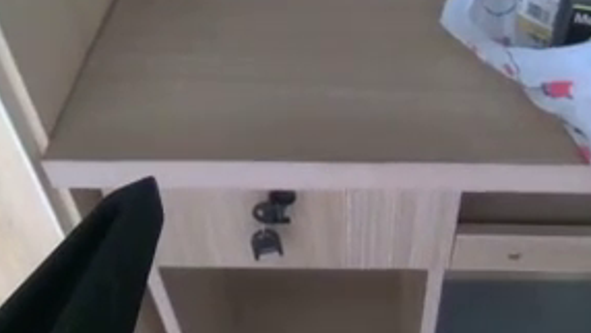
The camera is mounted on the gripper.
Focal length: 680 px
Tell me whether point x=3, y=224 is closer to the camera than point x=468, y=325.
Yes
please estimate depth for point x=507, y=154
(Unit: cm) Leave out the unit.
49.7
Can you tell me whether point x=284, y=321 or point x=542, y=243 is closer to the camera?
point x=542, y=243
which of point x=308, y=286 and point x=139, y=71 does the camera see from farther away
point x=308, y=286
